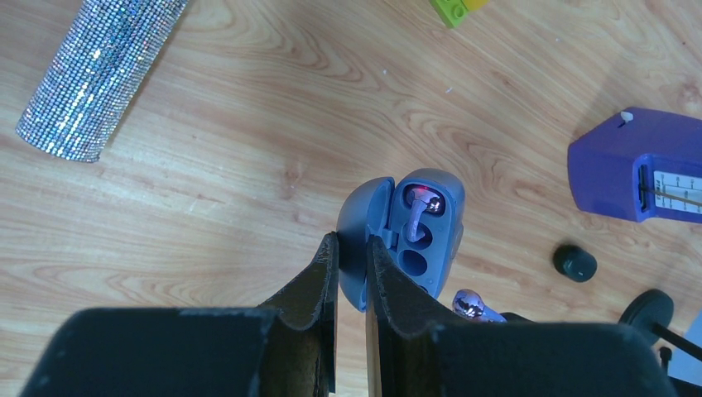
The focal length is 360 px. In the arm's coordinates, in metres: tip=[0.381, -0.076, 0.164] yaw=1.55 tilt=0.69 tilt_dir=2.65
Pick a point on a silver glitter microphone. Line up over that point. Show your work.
Silver glitter microphone: at (120, 28)
Spot straight below the gripper: (287, 171)
Offset right in the image ≈ -0.094 m
Offset up in the image ≈ 0.092 m
Image right, in the arm's axes = (cos(yaw), sin(yaw)) = (cos(1.55), sin(1.55)) = (0.021, 1.000)
Image up, in the arm's axes = (-sin(yaw), cos(yaw)) = (-1.000, 0.021)
Move = offset right * image right + offset up * image up = -0.094 * (0.021, 1.000) + 0.092 * (-1.000, 0.021) = (-0.094, -0.092) m
Target = tip + move = (0.381, -0.076) + (-0.094, -0.092) = (0.287, -0.168) m
Distance to move = sqrt((-0.094)^2 + (-0.092)^2) = 0.132 m
Lined up before moving (within 0.02 m)? 0.132 >= 0.02, so no
